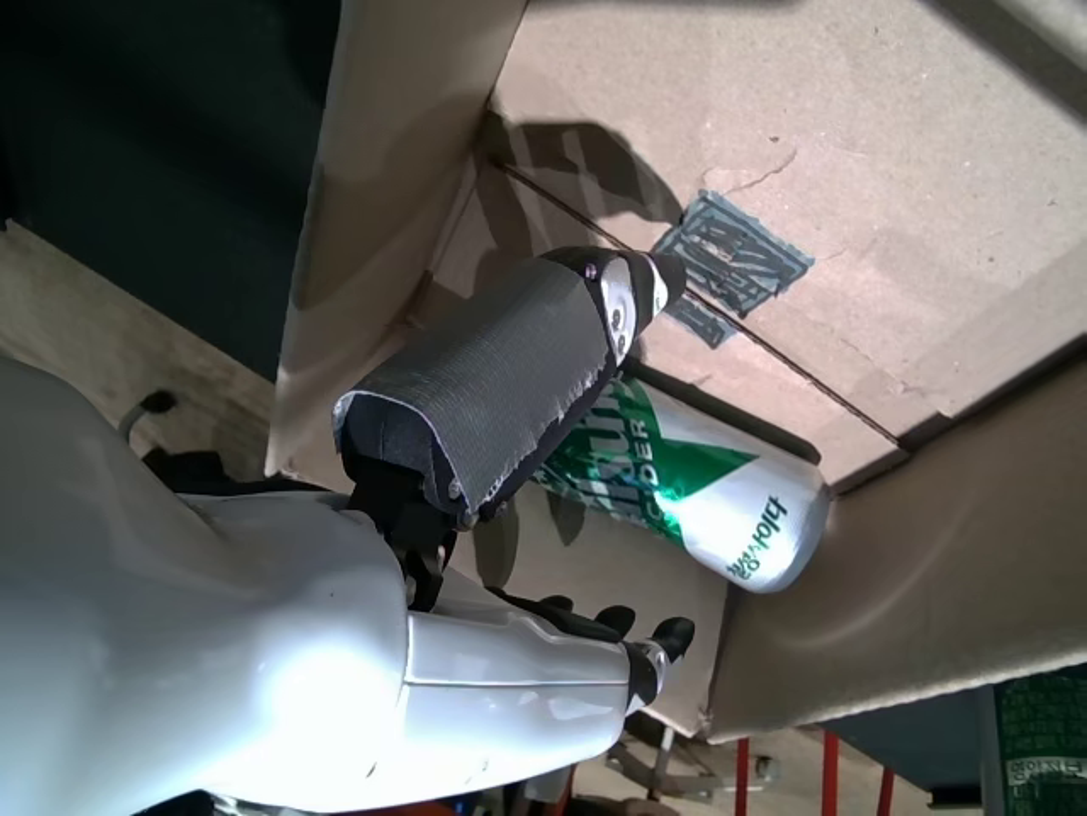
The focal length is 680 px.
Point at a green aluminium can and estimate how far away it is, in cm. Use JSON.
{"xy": [647, 459], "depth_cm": 22.9}
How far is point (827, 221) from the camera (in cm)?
18.7
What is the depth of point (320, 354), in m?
0.19
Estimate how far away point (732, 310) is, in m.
0.22
